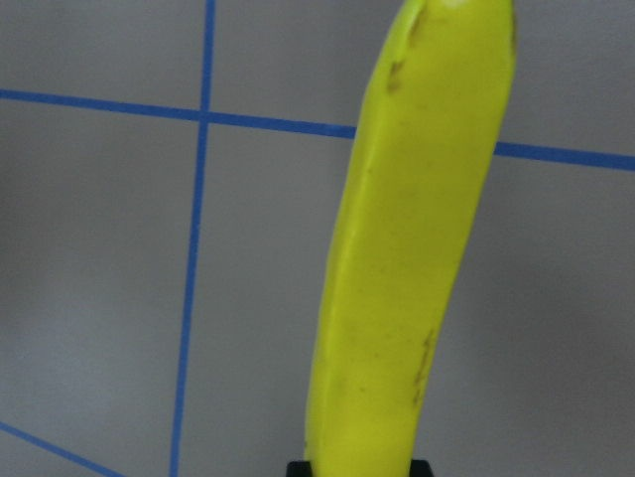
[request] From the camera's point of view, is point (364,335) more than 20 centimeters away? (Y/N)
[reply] N
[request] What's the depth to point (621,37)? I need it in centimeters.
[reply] 30.8 centimeters
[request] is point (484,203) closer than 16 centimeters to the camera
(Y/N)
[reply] N
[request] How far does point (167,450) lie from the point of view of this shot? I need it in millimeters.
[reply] 477 millimeters
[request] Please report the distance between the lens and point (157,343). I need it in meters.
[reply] 0.467 meters
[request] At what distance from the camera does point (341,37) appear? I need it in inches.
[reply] 14.6 inches
